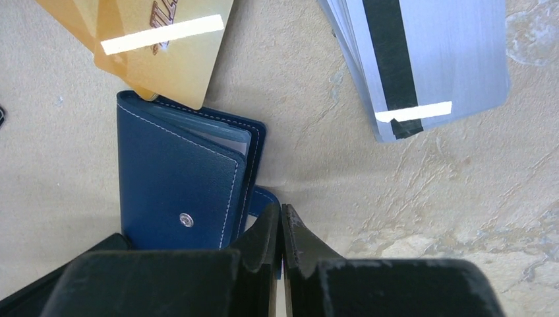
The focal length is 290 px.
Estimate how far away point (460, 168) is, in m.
0.155
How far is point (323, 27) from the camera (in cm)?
12.8
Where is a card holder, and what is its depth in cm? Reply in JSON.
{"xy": [187, 177], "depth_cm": 14.2}
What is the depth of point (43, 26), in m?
0.138
